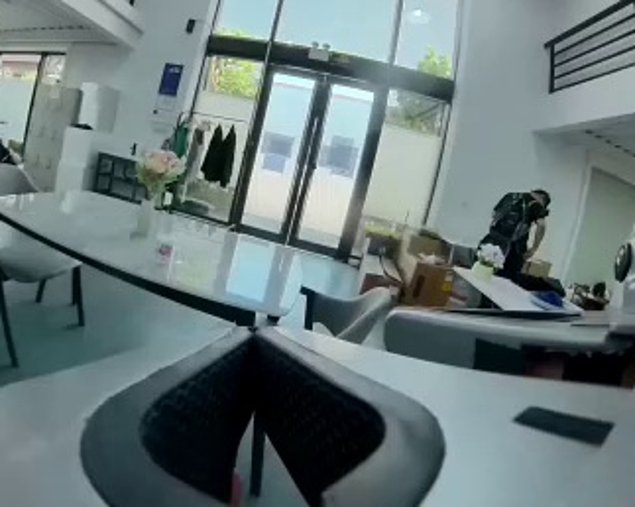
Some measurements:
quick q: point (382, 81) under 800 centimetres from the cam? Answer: yep
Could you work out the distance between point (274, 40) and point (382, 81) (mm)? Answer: about 1586 millimetres
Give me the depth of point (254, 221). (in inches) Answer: about 158.2 inches
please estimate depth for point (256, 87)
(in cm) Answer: about 352.0 centimetres
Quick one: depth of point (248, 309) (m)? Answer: about 0.714 metres
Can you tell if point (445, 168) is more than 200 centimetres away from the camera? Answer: yep
